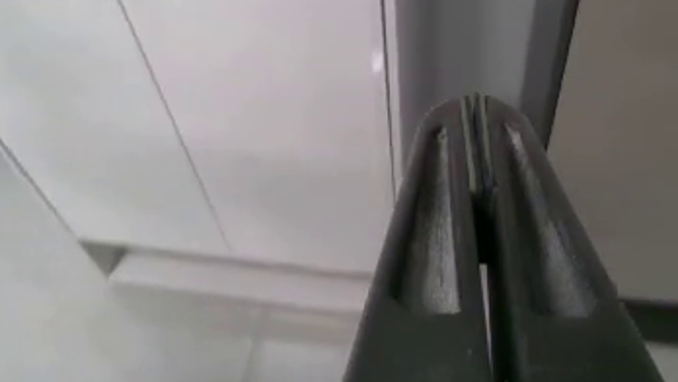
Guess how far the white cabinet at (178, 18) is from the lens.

Approximately 745 millimeters.

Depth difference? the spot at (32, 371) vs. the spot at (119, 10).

Approximately 373 millimeters.

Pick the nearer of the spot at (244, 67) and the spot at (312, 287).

The spot at (244, 67).

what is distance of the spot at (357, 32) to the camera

Approximately 688 millimeters.

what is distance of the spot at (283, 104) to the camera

Approximately 848 millimeters.

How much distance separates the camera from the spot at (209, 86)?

Approximately 849 millimeters.

